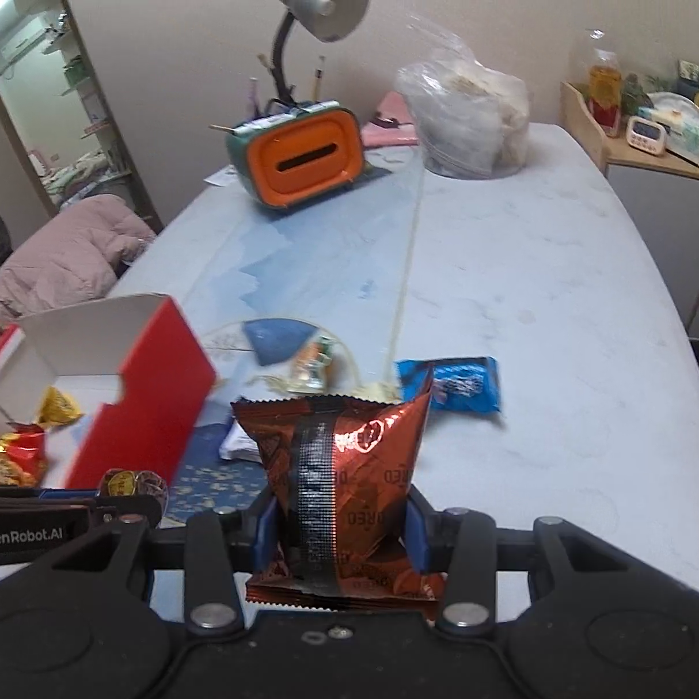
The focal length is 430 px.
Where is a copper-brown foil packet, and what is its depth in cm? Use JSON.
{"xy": [339, 458], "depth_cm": 12.3}
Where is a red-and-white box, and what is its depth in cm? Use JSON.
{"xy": [115, 346], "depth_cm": 42.6}
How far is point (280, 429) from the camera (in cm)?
13.2
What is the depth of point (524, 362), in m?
0.357
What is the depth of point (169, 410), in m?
0.352
